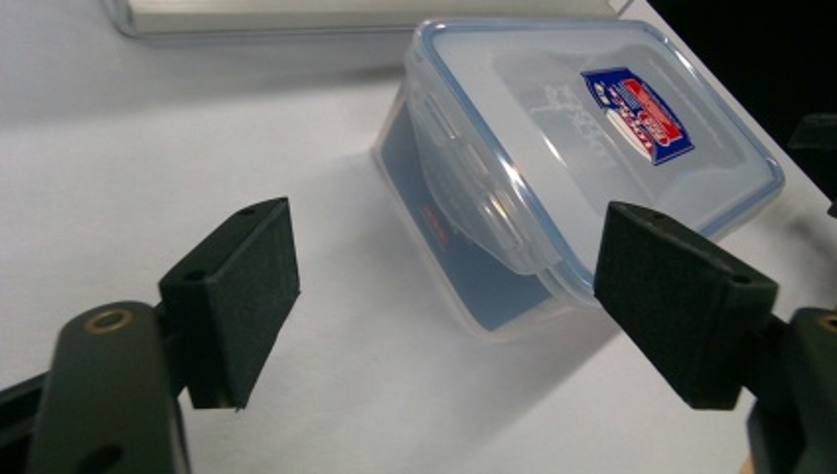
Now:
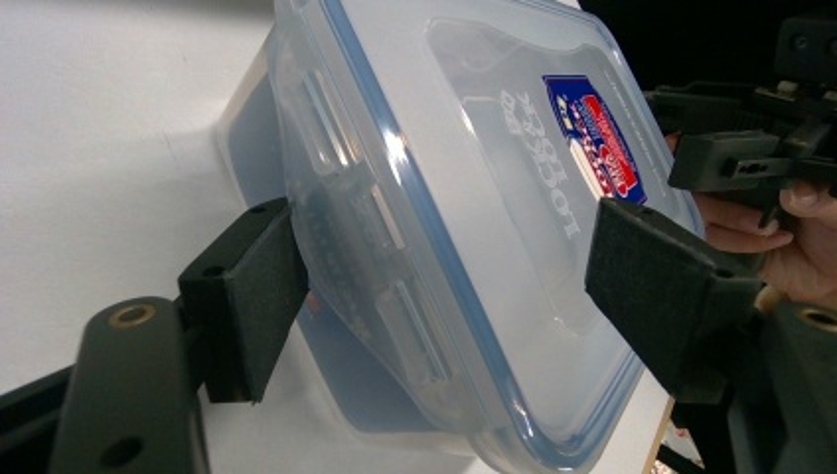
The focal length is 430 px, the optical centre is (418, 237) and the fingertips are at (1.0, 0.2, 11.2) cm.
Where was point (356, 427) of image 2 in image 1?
[485, 328]
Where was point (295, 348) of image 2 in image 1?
[426, 267]
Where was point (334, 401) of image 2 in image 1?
[466, 309]
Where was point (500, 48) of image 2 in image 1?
[544, 60]
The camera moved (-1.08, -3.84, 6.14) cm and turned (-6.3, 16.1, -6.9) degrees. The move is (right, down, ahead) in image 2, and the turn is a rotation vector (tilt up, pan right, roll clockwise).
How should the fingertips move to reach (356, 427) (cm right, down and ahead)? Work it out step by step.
Match in image 1: (485, 328)
Lens distortion: small
With the camera's turn undone = (485, 328) rotated by (6.3, -16.1, 6.9) degrees = (355, 279)
Shift in y = 279 - 427 = -148 px
Pixels from centre = 279 - 237 = 42 px
Depth = (focal length × move down - pixels from centre × move ahead) / shift = (430 × (-3.84) - 42 × 6.14) / (-148) = (-1651.2 - 257.88) / (-148) = -1909.08 / (-148) = 12.9 cm
Right of the camera = (x - centre x) × depth / focal length = (356 - 418) × 12.9 / 430 = -1.9 cm
Down from the camera = (y - centre y) × depth / focal length = (427 - 237) × 12.9 / 430 = 5.7 cm
Offset = (right, down, depth) - fingertips = (-1.9, 5.7, 12.9) - (1.0, 0.2, 11.2) = (-2.9, 5.5, 1.7) cm
Between the fingers? no
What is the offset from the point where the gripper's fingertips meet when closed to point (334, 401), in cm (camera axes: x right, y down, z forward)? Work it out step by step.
Match in image 1: (466, 309)
Lens distortion: small
With the camera's turn undone = (466, 309) rotated by (6.3, -16.1, 6.9) degrees = (338, 259)
Shift in y = 259 - 401 = -142 px
Pixels from centre = 259 - 237 = 22 px
Depth = (focal length × move down - pixels from centre × move ahead) / shift = (430 × (-3.84) - 22 × 6.14) / (-142) = (-1651.2 - 135.08) / (-142) = -1786.28 / (-142) = 12.6 cm
Right of the camera = (x - centre x) × depth / focal length = (334 - 418) × 12.6 / 430 = -2.5 cm
Down from the camera = (y - centre y) × depth / focal length = (401 - 237) × 12.6 / 430 = 4.8 cm
Offset = (right, down, depth) - fingertips = (-2.5, 4.8, 12.6) - (1.0, 0.2, 11.2) = (-3.5, 4.6, 1.4) cm
Between the fingers? no
